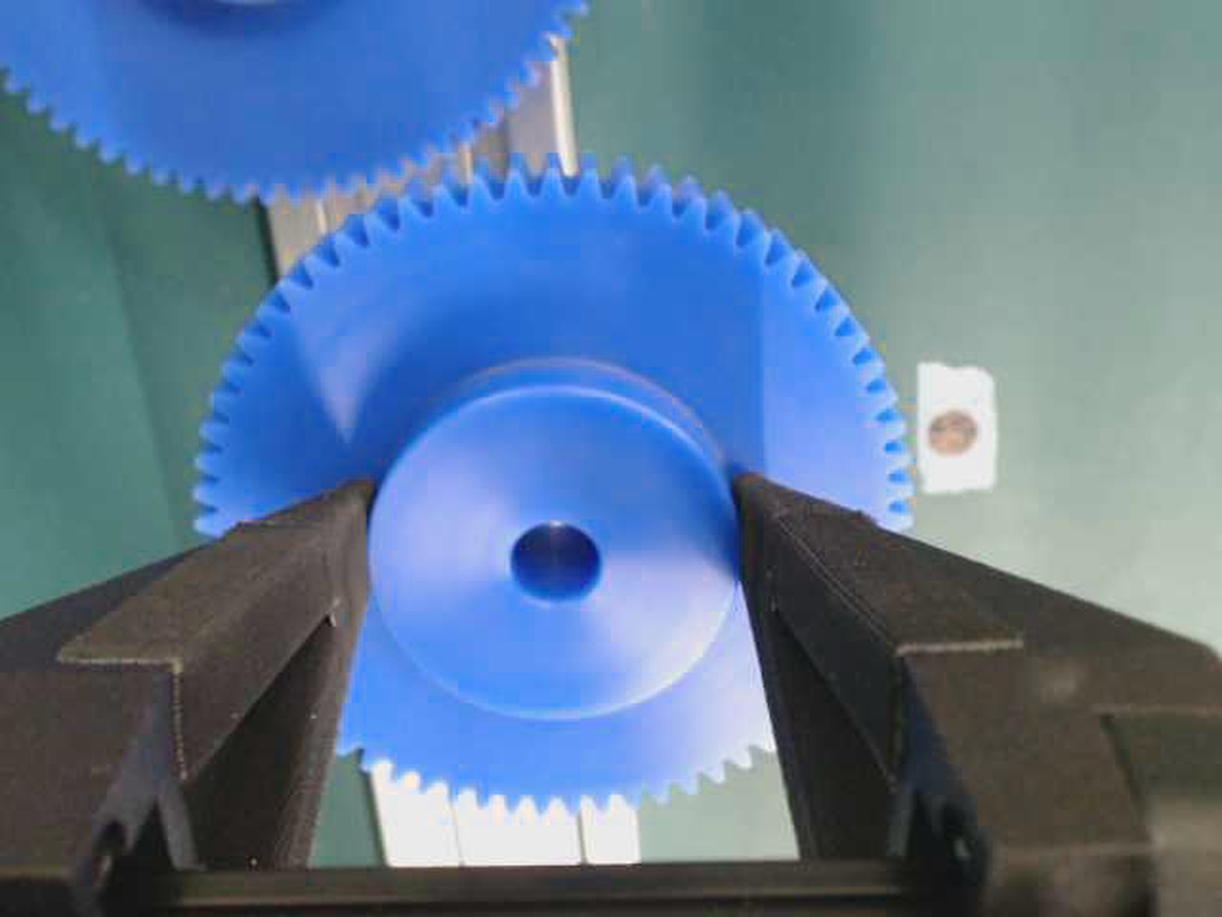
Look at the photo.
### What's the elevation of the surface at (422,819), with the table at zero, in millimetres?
17 mm

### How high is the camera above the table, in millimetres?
268 mm

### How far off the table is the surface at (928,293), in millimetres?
0 mm

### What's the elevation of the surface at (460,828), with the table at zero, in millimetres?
17 mm

